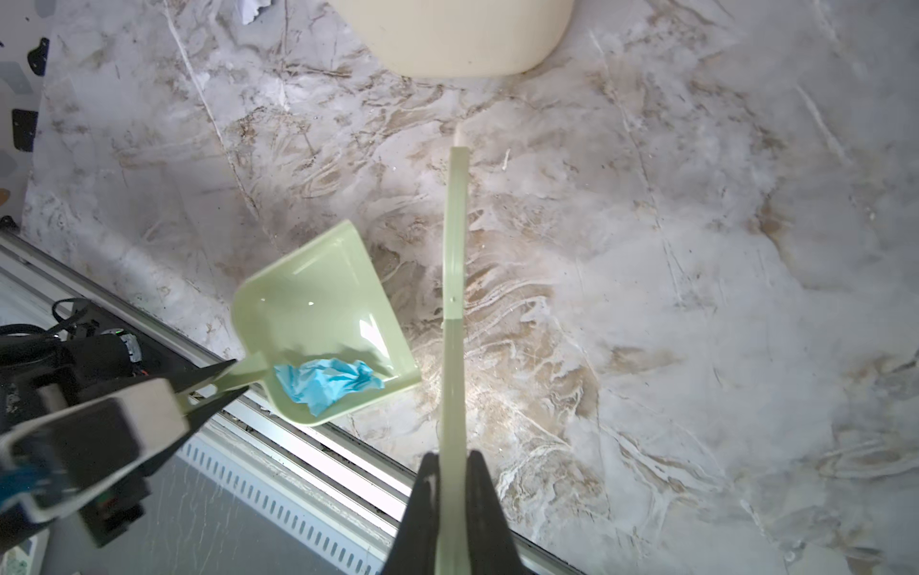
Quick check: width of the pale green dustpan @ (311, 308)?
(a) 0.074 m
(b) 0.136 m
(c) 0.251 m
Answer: (b) 0.136 m
